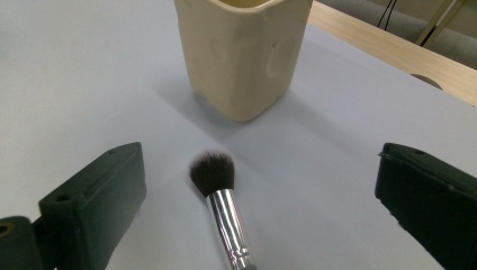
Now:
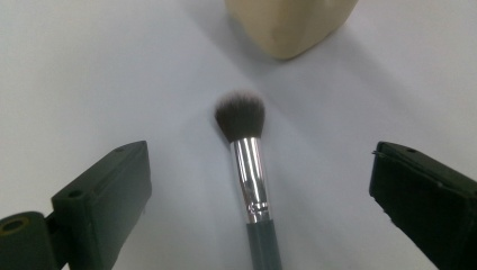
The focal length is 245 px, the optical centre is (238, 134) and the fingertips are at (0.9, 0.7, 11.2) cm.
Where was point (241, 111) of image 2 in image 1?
[212, 167]
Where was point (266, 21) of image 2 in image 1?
[224, 92]
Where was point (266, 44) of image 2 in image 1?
[227, 110]
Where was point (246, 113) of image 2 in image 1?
[217, 167]
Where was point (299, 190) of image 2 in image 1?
[276, 233]
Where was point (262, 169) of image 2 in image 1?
[238, 217]
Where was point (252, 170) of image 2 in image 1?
[229, 218]
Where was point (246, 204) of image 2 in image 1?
[227, 252]
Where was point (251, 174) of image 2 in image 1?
[228, 223]
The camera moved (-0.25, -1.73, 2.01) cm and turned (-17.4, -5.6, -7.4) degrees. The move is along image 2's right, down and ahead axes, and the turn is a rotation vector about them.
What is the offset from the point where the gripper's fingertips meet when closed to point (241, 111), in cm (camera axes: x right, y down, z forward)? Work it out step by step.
Match in image 1: (212, 167)
Lens distortion: small
Without the rotation = (212, 167) rotated by (17.4, 5.6, 7.4) degrees = (237, 90)
Shift in y = 90 - 111 = -21 px
Pixels from centre = 90 - 134 = -44 px
Depth = (focal length × move down - pixels from centre × move ahead) / shift = (245 × (-1.73) - (-44) × 2.01) / (-21) = (-423.85 - (-88.44)) / (-21) = -335.41 / (-21) = 16.0 cm
Right of the camera = (x - centre x) × depth / focal length = (241 - 238) × 16.0 / 245 = 0.2 cm
Down from the camera = (y - centre y) × depth / focal length = (111 - 134) × 16.0 / 245 = -1.5 cm
From the fingertips = (right, down, depth) - fingertips = (0.2, -1.5, 16.0) - (0.9, 0.7, 11.2) = (-0.7, -2.2, 4.8) cm
Would closing now pinch that exact spot? no
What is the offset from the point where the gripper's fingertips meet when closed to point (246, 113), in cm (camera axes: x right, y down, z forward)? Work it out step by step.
Match in image 1: (217, 167)
Lens distortion: small
Without the rotation = (217, 167) rotated by (17.4, 5.6, 7.4) degrees = (242, 91)
Shift in y = 91 - 113 = -22 px
Pixels from centre = 91 - 134 = -43 px
Depth = (focal length × move down - pixels from centre × move ahead) / shift = (245 × (-1.73) - (-43) × 2.01) / (-22) = (-423.85 - (-86.43)) / (-22) = -337.42 / (-22) = 15.3 cm
Right of the camera = (x - centre x) × depth / focal length = (246 - 238) × 15.3 / 245 = 0.5 cm
Down from the camera = (y - centre y) × depth / focal length = (113 - 134) × 15.3 / 245 = -1.3 cm
From the fingertips = (right, down, depth) - fingertips = (0.5, -1.3, 15.3) - (0.9, 0.7, 11.2) = (-0.4, -2.0, 4.1) cm
Would closing now pinch that exact spot? no
